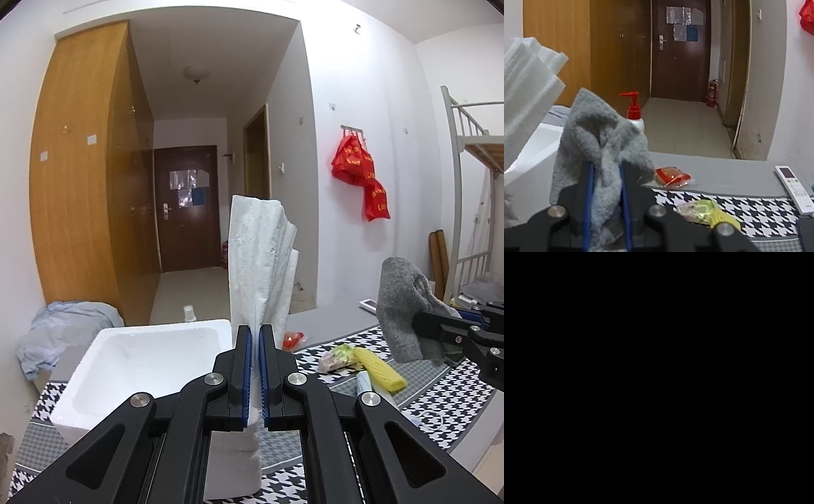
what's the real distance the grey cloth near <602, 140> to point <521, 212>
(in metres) 0.183 metres
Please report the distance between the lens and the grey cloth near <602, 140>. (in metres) 0.117 metres
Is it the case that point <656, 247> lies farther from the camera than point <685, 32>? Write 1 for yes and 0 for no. 0
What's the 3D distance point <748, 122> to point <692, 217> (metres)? 1.734 metres
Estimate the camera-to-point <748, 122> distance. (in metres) 1.918 metres
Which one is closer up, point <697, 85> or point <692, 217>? point <692, 217>
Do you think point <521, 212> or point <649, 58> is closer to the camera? point <521, 212>
